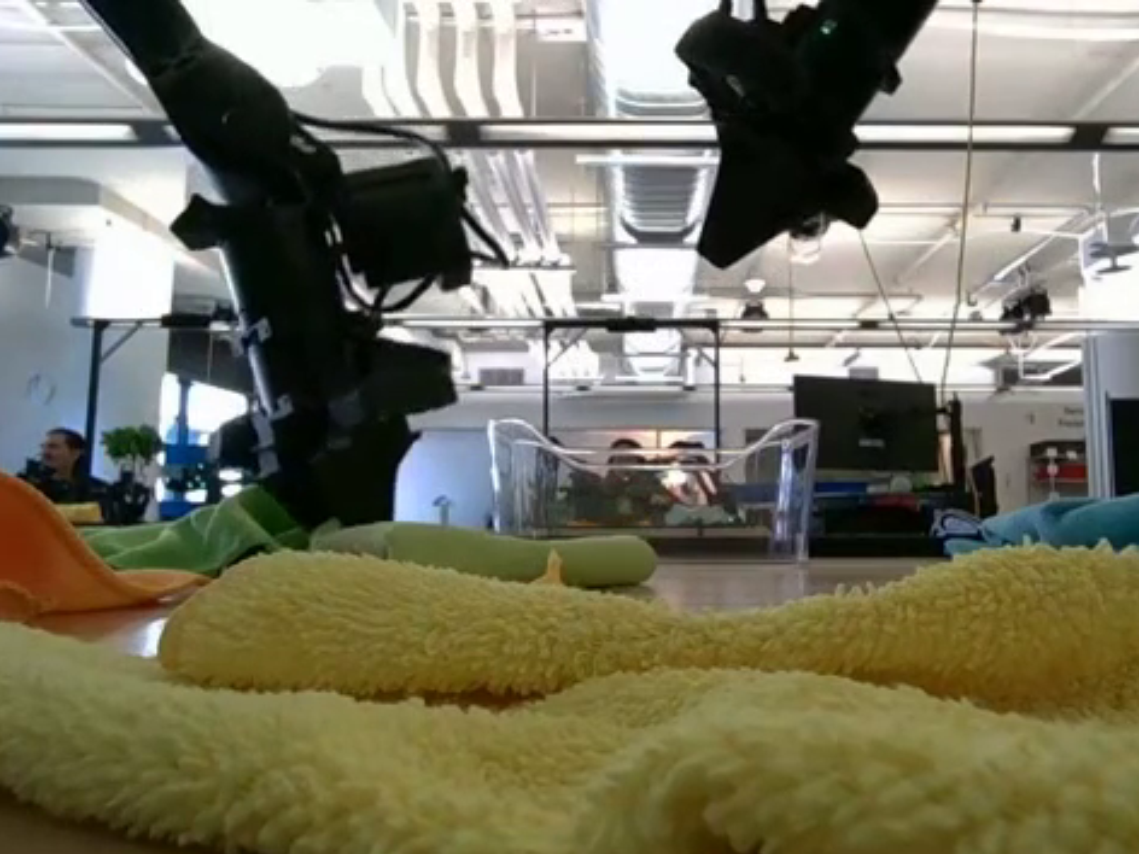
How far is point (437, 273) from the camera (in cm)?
46.5
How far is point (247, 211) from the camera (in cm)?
41.9
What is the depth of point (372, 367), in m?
0.375
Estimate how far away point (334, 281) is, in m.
0.441
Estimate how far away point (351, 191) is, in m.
0.438
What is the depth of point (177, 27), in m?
0.429
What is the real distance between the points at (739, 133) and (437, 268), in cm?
18.8
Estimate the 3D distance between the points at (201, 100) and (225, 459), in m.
0.199
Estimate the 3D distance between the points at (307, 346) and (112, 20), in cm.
20.3
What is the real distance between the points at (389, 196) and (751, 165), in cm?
20.4
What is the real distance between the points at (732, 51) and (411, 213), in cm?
19.2
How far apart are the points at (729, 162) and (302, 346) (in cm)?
25.7
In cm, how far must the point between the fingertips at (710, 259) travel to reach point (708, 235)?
1.7
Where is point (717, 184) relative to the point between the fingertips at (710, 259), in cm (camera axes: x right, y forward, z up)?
0.3, -1.9, 3.9
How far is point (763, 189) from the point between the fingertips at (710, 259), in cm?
5.6
